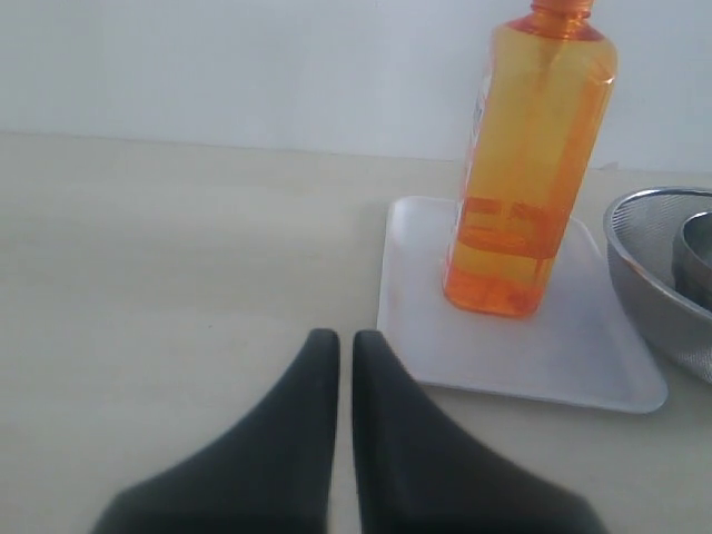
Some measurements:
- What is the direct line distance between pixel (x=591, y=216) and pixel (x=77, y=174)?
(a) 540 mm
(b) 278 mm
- a
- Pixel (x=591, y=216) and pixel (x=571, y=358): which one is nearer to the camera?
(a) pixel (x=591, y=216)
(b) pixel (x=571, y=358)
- b
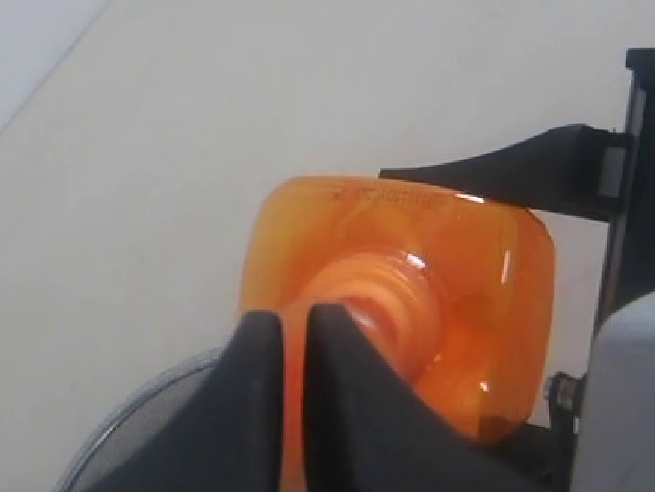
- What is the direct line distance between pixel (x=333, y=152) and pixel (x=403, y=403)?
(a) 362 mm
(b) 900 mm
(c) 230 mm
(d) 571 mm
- a
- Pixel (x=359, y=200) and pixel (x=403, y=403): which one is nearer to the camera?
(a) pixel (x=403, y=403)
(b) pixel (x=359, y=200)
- a
